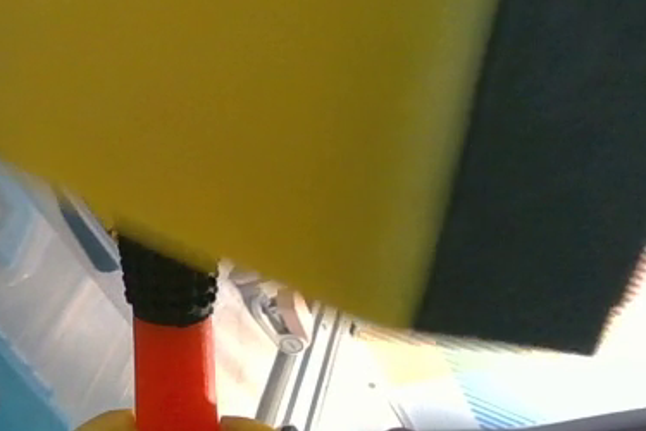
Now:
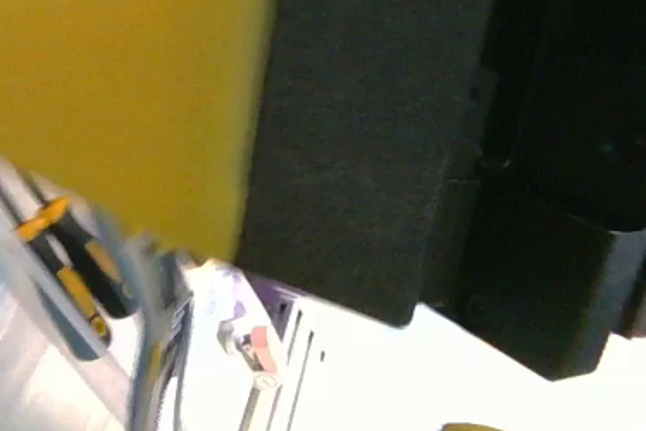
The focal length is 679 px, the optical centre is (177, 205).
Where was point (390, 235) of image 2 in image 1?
moved
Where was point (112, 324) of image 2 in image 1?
hidden
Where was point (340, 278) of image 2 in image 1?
moved
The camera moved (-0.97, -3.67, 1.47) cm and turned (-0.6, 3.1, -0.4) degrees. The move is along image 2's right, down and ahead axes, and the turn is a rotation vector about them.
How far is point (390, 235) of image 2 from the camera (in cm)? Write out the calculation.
In image 1: it moved, so can't triangulate
Estimated depth ≈ 8.2 cm
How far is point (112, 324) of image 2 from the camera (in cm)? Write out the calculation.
In image 1: hidden, so can't triangulate
Estimated depth ≈ 27.9 cm
